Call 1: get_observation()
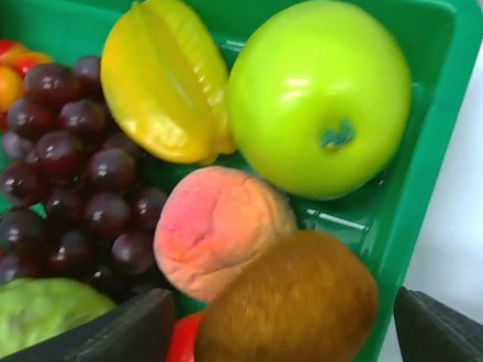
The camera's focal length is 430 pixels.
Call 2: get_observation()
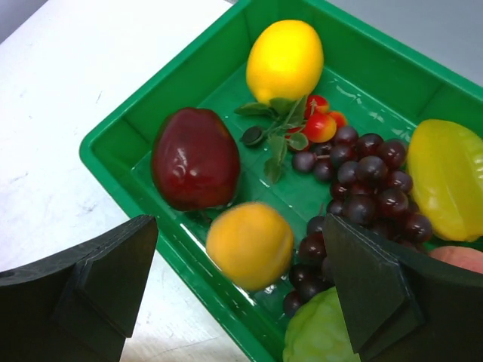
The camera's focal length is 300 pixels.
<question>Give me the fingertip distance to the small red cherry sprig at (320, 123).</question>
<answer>About 133 mm.</answer>
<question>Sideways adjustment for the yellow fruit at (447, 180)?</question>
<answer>Right by 148 mm.</answer>
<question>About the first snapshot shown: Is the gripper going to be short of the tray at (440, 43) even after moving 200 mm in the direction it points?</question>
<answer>No.</answer>
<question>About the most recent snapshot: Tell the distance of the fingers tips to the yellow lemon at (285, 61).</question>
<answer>About 156 mm.</answer>
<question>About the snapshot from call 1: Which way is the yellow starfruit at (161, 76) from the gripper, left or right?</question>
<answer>Left.</answer>
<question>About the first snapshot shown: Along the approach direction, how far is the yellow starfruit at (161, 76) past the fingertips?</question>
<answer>About 107 mm.</answer>
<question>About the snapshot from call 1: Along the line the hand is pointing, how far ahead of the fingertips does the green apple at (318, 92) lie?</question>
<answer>About 58 mm.</answer>
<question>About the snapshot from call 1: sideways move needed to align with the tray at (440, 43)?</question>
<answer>Right by 67 mm.</answer>
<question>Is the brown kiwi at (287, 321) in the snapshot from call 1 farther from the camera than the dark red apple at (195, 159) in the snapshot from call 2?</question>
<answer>No.</answer>
